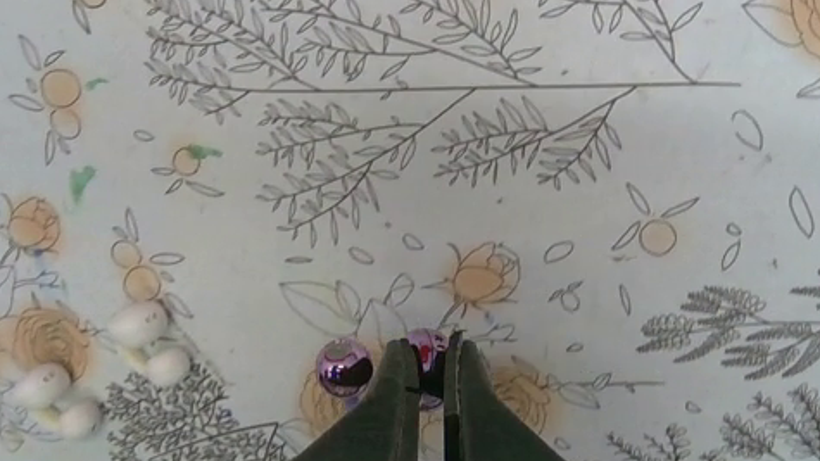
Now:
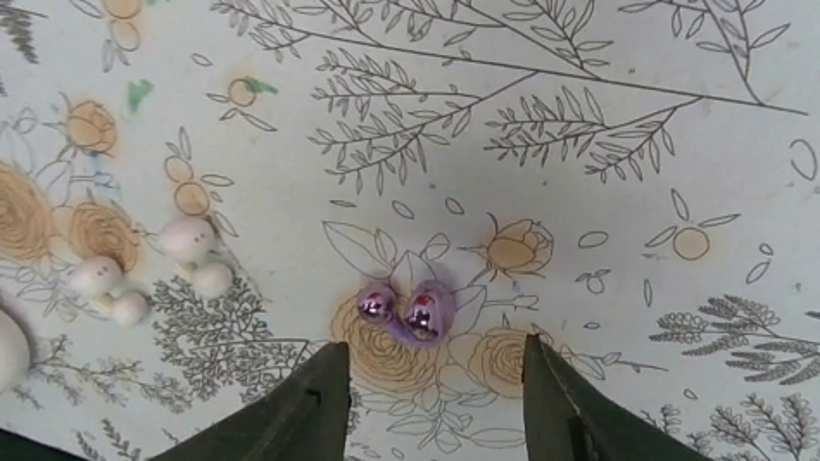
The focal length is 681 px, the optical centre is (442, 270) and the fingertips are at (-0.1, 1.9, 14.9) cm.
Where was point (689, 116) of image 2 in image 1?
[628, 107]
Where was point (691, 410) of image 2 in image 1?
[697, 425]
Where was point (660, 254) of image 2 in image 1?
[629, 255]
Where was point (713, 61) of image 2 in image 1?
[640, 49]
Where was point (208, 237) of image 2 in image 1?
[159, 319]
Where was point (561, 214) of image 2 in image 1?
[522, 231]
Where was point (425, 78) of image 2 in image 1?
[366, 115]
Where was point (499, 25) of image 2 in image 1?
[431, 50]
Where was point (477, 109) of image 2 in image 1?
[421, 137]
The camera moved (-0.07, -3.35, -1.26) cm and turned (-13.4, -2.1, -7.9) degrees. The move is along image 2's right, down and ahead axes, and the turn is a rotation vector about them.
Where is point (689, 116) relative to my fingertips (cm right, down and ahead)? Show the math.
Match in image 1: (628, 107)
Lens distortion: small
Corrected for the turn = (628, 107) rotated by (13.4, 2.1, 7.9) degrees = (707, -45)
Disparity in y = -45 - 116 = -161 px
Pixels from centre = -45 - 270 = -315 px
Depth = (focal length * move down - pixels from centre * move ahead) / disparity = (681 * (-3.35) - (-315) * (-1.26)) / (-161) = (-2281.35 - 396.9) / (-161) = -2678.25 / (-161) = 16.6 cm
Right of the camera = (x - centre x) * depth / focal length = (689 - 442) * 16.6 / 681 = 6.0 cm
Down from the camera = (y - centre y) * depth / focal length = (116 - 270) * 16.6 / 681 = -3.8 cm
From the fingertips = (right, down, depth) - fingertips = (6.0, -3.8, 16.6) - (-0.1, 1.9, 14.9) = (6.1, -5.7, 1.7) cm
Is that point where the fingertips would close? no
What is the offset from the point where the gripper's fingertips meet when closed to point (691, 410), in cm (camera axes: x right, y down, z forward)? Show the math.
Match in image 1: (697, 425)
Lens distortion: small
Corrected for the turn = (697, 425) rotated by (13.4, 2.1, 7.9) degrees = (705, 299)
Disparity in y = 299 - 410 = -111 px
Pixels from centre = 299 - 270 = 29 px
Depth = (focal length * move down - pixels from centre * move ahead) / disparity = (681 * (-3.35) - 29 * (-1.26)) / (-111) = (-2281.35 - (-36.54)) / (-111) = -2244.81 / (-111) = 20.2 cm
Right of the camera = (x - centre x) * depth / focal length = (691 - 442) * 20.2 / 681 = 7.4 cm
Down from the camera = (y - centre y) * depth / focal length = (410 - 270) * 20.2 / 681 = 4.2 cm
From the fingertips = (right, down, depth) - fingertips = (7.4, 4.2, 20.2) - (-0.1, 1.9, 14.9) = (7.5, 2.3, 5.3) cm
Is that point where the fingertips would close? no
